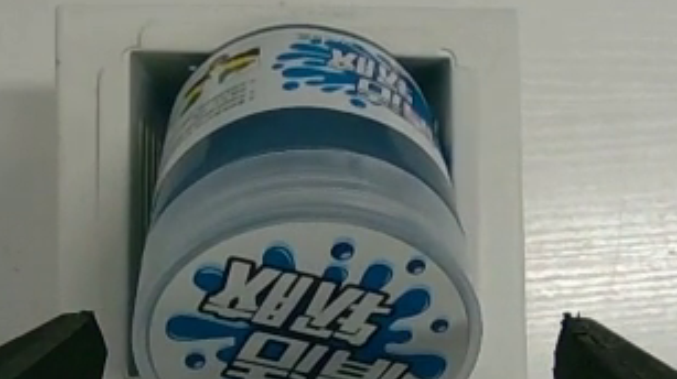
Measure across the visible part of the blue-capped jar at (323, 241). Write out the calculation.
Physical span: about 5.8 cm
Endpoints: (146, 241), (464, 241)
Span in pixels = 464 - 146 = 318 px
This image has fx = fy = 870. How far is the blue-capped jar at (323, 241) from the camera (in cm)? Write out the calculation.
Distance = focal length * physical span / span in pixels = 870 * 5.8 / 318 = 15.9 cm
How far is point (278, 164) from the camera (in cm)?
15.1
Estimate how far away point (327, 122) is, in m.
0.160
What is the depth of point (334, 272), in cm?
14.7
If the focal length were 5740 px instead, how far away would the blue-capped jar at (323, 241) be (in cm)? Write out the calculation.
Distance = focal length * physical span / span in pixels = 5740 * 5.8 / 318 = 104.7 cm
